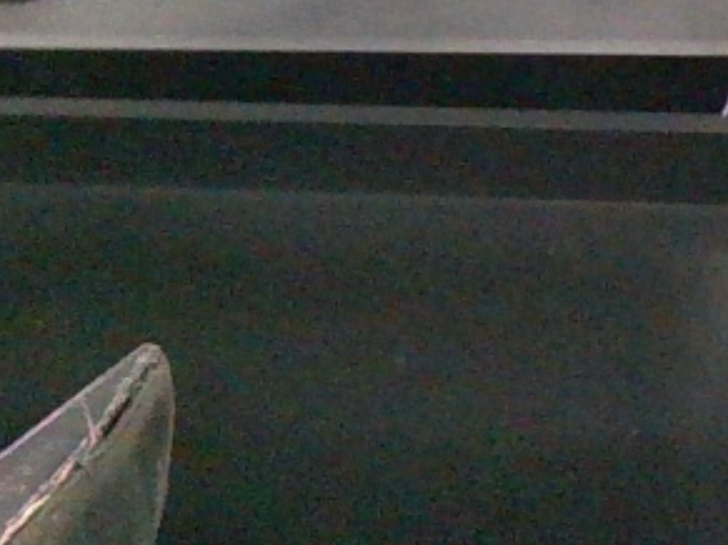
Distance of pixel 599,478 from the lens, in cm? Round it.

58

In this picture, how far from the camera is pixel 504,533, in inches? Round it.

22

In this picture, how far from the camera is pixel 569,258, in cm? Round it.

73

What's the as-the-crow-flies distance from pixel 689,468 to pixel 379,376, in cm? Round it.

20

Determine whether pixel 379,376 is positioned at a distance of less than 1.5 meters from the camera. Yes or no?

yes

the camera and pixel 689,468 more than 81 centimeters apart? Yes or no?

no

